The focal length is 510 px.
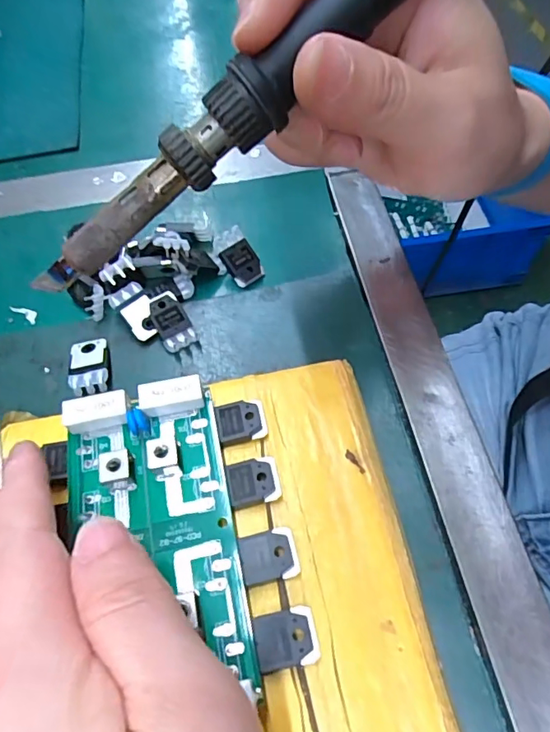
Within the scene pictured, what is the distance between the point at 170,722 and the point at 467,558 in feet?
0.403

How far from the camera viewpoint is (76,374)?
218 millimetres

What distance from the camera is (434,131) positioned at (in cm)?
15.3

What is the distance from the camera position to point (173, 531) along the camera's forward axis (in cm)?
16.8

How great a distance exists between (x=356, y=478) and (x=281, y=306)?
0.094 m

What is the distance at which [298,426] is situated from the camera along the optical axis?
19.3cm

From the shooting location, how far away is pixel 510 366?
380 mm

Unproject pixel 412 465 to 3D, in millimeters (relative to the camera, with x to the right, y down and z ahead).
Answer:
(53, 38, 198)

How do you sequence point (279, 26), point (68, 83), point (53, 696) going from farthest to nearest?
1. point (68, 83)
2. point (279, 26)
3. point (53, 696)

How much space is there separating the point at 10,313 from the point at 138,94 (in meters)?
0.182

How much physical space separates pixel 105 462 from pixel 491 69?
17.5 cm

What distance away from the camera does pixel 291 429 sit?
19.3 cm

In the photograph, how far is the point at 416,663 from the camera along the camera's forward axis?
6.02 inches

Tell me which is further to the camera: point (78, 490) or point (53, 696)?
point (78, 490)

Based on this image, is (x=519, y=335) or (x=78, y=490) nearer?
(x=78, y=490)

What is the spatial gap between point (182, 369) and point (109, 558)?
0.111 metres

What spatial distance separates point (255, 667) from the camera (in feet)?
0.486

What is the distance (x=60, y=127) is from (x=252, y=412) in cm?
23.4

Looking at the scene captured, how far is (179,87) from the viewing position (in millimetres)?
353

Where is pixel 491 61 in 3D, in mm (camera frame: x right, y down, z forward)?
(66, -93, 157)

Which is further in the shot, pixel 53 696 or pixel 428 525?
pixel 428 525

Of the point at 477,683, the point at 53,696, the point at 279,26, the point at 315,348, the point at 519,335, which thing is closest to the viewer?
the point at 53,696

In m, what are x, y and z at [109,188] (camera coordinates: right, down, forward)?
(-0.091, -0.097, 0.280)
